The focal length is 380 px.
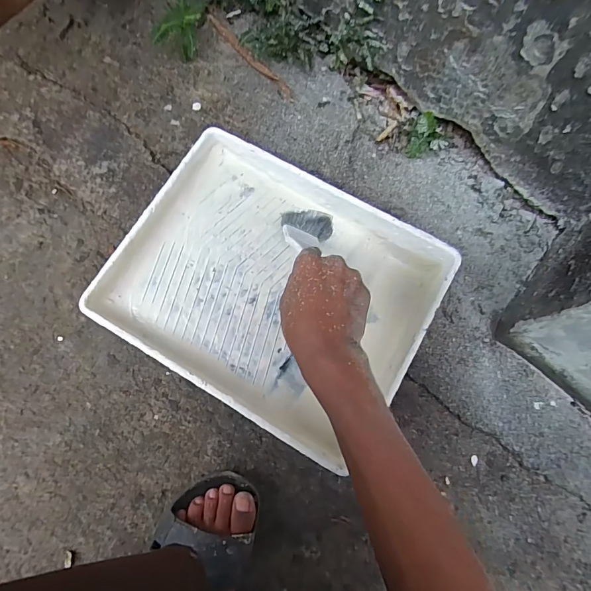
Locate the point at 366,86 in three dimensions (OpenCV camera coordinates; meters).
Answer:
(0.103, -0.303, 0.553)

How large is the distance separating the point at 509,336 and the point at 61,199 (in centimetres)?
60.2

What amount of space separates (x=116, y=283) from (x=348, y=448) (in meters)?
0.334

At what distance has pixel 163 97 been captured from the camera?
52.7 centimetres

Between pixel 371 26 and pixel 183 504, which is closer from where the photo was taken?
pixel 183 504

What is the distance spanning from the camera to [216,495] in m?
0.434

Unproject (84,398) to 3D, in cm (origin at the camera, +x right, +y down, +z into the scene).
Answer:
(-25.3, 12.4, 45.9)

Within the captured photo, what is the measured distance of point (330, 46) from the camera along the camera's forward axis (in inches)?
20.87

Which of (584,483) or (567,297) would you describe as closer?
(567,297)

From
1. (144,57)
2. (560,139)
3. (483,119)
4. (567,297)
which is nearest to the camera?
(567,297)

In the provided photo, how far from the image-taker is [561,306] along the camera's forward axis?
0.385 metres

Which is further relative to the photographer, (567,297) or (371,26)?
(371,26)

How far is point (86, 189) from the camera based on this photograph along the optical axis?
49.3 cm

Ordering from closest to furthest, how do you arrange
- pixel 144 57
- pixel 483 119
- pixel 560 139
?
pixel 560 139 → pixel 483 119 → pixel 144 57

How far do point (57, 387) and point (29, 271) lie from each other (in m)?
0.151

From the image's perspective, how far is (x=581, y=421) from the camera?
1.626ft

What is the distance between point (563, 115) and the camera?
1.323 feet

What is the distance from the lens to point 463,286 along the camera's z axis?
1.720ft

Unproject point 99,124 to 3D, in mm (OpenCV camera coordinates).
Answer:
(-262, -229, 511)

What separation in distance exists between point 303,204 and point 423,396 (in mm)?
295

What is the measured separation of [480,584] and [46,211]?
58.1 cm

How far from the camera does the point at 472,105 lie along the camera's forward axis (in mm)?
466

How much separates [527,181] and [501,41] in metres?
0.174
